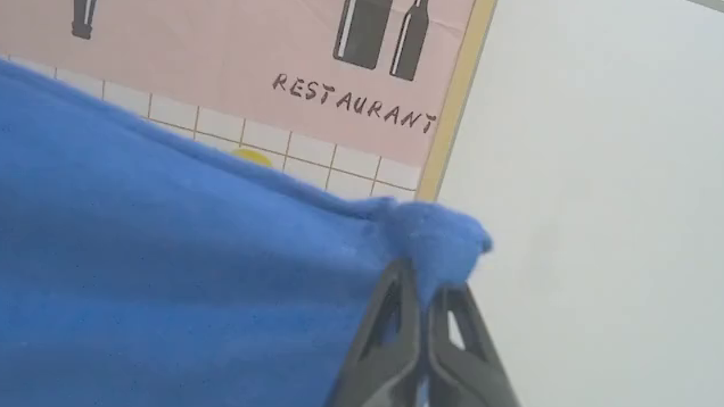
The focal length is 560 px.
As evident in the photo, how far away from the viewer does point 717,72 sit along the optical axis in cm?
64.0

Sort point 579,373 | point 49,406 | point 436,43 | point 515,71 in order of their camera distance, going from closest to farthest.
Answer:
point 49,406 → point 436,43 → point 515,71 → point 579,373

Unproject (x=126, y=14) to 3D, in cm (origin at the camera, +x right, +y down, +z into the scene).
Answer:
(-20.5, -16.5, 50.9)

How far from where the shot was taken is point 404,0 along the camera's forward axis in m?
0.496

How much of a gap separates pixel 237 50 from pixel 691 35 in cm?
50.7

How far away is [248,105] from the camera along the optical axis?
527mm

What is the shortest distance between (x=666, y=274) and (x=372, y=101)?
1.616 feet

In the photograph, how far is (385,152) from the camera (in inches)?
20.98

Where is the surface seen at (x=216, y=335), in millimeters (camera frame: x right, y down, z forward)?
(-39, 36, 156)

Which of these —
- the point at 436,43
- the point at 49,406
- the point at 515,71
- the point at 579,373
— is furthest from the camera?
the point at 579,373

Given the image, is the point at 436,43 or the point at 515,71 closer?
the point at 436,43

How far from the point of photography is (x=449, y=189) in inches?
27.56

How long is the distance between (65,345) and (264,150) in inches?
15.25

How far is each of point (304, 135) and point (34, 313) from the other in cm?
38.0

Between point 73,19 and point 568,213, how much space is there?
584mm

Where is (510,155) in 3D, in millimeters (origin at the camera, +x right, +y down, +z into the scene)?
(186, -60, 694)

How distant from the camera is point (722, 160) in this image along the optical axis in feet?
2.229

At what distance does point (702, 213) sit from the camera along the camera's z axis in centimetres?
70.3

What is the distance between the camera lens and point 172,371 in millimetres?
154

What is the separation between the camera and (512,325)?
0.765m

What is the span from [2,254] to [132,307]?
44 mm

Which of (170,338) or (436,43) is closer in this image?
(170,338)

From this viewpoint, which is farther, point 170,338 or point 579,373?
point 579,373
